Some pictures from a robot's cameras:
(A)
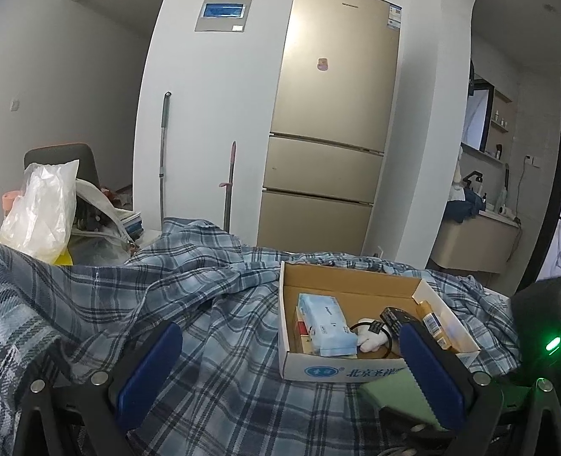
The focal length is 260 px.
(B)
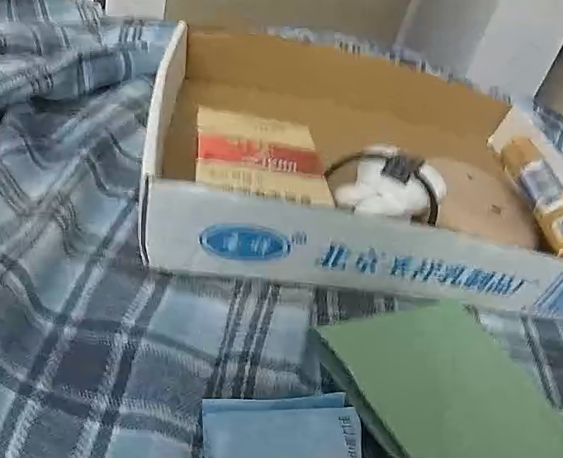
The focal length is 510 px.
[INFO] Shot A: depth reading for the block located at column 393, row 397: 17 cm.
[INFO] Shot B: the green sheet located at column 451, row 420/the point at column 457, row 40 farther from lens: The point at column 457, row 40.
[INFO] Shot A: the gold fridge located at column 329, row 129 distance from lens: 107 cm.
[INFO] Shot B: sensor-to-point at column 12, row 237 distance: 17 cm.
